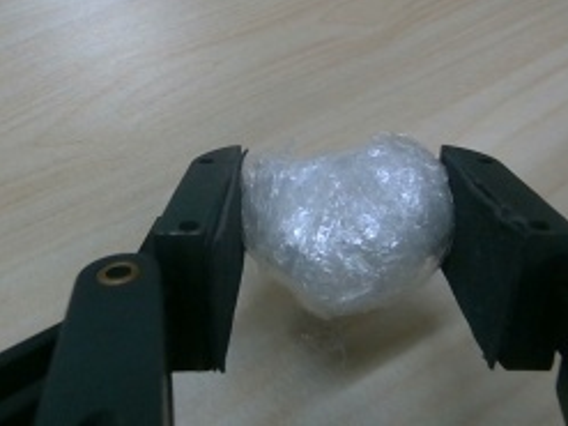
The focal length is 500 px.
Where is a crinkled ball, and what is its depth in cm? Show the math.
Pixel: (350, 210)
Opposite edges: (247, 244), (451, 209)
Apparent size = sqrt((451 - 247)^2 + (244 - 209)^2) = 207 px
True size ≈ 3.6 cm
Depth = focal length * true size / apparent size = 500 * 3.6 / 207 = 8.7 cm
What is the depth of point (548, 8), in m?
0.179
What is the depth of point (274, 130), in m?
0.153
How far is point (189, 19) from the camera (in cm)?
18.1
